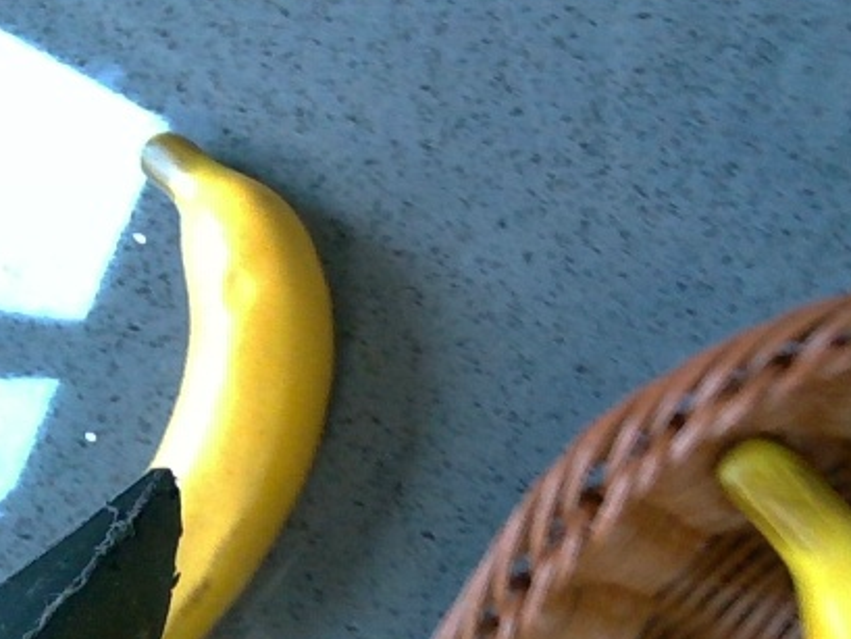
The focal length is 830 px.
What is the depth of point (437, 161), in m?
0.26
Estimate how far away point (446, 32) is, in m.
0.26
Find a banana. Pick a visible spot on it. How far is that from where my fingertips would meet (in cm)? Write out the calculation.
Where the fingertips would meet: at (521, 497), depth ≈ 10.0 cm
Banana: at (250, 406), depth ≈ 22.3 cm
Ahead = object depth - fingertip depth = 22.3 - 10.0 = 12.3 cm
Right of the fingertips ≈ -6.3 cm
Down from the fingertips ≈ 0.3 cm
Straight-line distance = sqrt(ahead^2 + right^2 + down^2) = sqrt(12.3^2 + (-6.3)^2 + 0.3^2) = 13.8 cm
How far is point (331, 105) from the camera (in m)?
0.27
